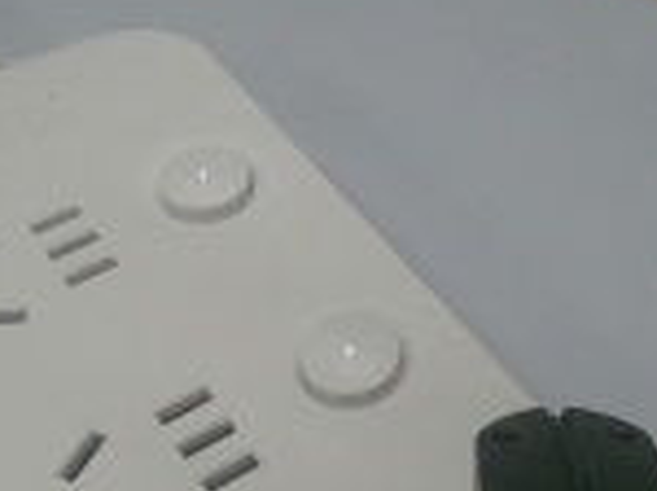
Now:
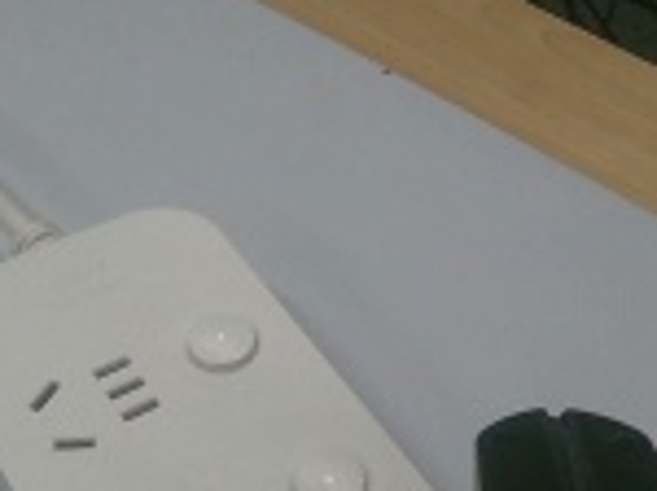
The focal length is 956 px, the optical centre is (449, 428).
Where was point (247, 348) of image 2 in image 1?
[239, 189]
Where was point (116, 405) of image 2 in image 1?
[58, 267]
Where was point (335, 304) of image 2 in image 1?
[368, 166]
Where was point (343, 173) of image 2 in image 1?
[378, 17]
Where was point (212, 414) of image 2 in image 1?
[188, 274]
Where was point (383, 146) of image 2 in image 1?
out of view
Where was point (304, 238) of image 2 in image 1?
[329, 92]
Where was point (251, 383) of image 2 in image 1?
[244, 234]
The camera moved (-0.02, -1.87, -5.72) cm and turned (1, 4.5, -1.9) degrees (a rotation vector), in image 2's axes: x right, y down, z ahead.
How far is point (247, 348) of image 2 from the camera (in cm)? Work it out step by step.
Same point in image 1: (239, 189)
Lens distortion: small
With the camera's turn undone = (239, 189) rotated by (-1, -4.5, 1.9) degrees = (168, 194)
Shift in y = 194 - 348 = -154 px
Pixels from centre = 194 - 428 = -234 px
Depth = (focal length × move down - pixels from centre × move ahead) / shift = (956 × (-1.87) - (-234) × (-5.72)) / (-154) = (-1787.72 - 1338.48) / (-154) = -3126.2 / (-154) = 20.3 cm
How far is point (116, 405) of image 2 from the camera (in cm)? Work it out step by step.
Same point in image 1: (58, 267)
Lens distortion: small
With the camera's turn undone = (58, 267) rotated by (-1, -4.5, 1.9) degrees = (-26, 264)
Shift in x = -26 - 116 = -142 px
Pixels from centre = -26 - 449 = -475 px
Depth = (focal length × move right - pixels from centre × move ahead) / shift = (956 × (-0.02) - (-475) × (-5.72)) / (-142) = (-19.12 - 2717) / (-142) = -2736.12 / (-142) = 19.3 cm
